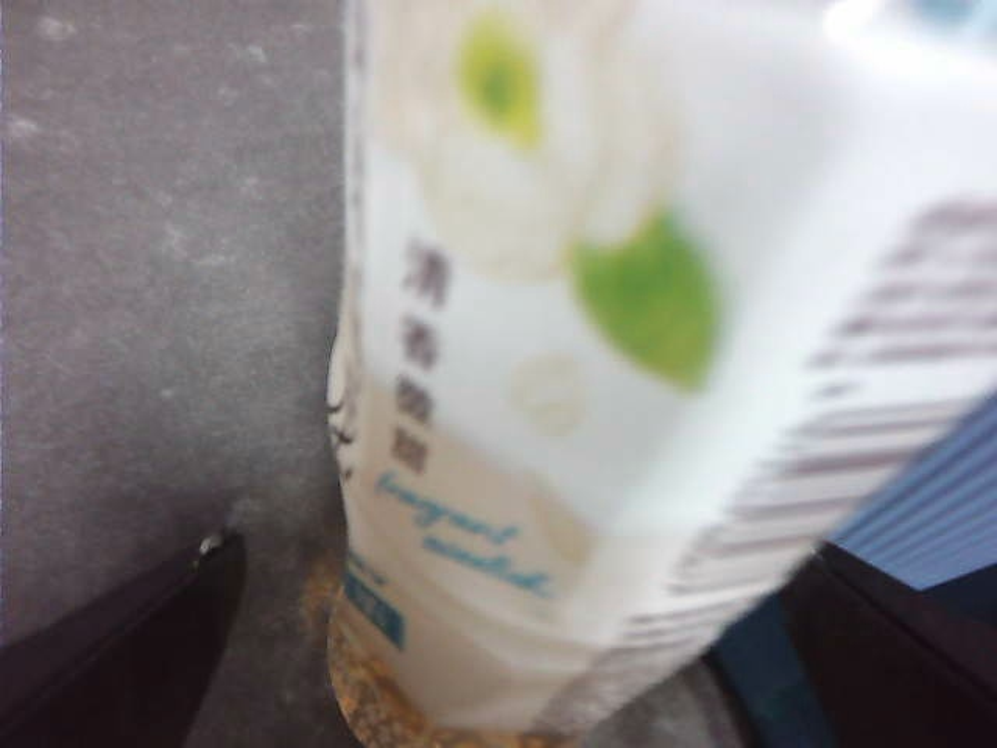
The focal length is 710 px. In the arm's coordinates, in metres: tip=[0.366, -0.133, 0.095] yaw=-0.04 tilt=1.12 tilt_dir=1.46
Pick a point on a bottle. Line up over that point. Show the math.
Bottle: at (623, 391)
Spot straight below the gripper: (477, 679)
Error right in the image: about -0.006 m (as if seen from straight overhead; perspective puts the point's pixel right of the landing spot)
Error up in the image: about -0.034 m (as if seen from straight overhead; perspective puts the point's pixel above the landing spot)
Image right, in the arm's axes = (cos(yaw), sin(yaw)) = (cos(-0.04), sin(-0.04)) = (0.999, -0.040)
Image up, in the arm's axes = (-sin(yaw), cos(yaw)) = (0.040, 0.999)
Move = error right * image right + error up * image up = -0.006 * (0.999, -0.040) + (-0.034) * (0.040, 0.999) = (-0.007, -0.034) m
New position = tip + move = (0.366, -0.133) + (-0.007, -0.034) = (0.359, -0.167) m
Length of the move = sqrt((-0.007)^2 + (-0.034)^2) = 0.035 m
Lined up to begin with (within 0.02 m)? 0.035 >= 0.02, so no
